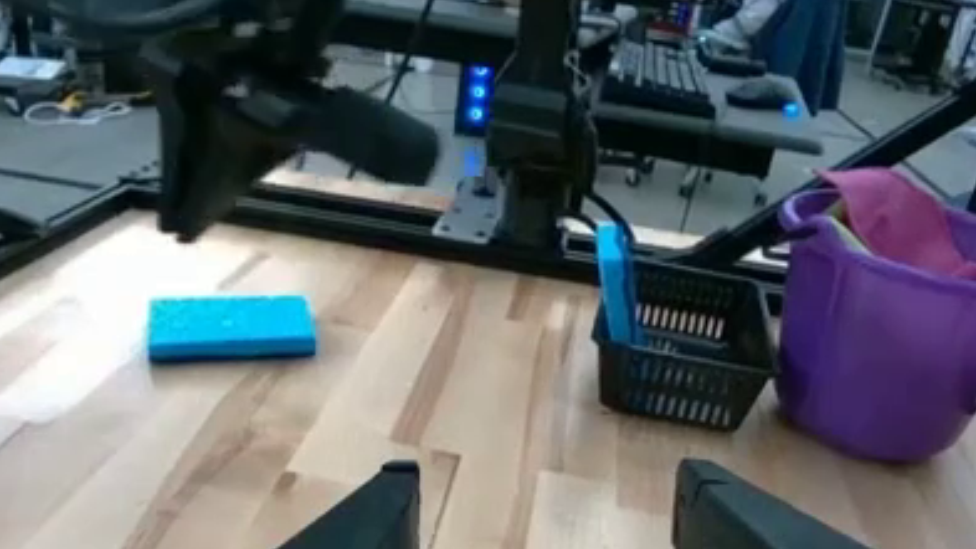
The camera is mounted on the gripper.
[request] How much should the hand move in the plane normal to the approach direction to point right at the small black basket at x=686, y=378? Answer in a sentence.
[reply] The gripper should go 11.3 centimeters right and 12.6 centimeters down.
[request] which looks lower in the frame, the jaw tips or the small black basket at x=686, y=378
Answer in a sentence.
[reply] In the frame, the jaw tips appear lower than the small black basket at x=686, y=378.
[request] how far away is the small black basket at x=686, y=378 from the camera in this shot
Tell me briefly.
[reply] 48.8 centimeters or so.
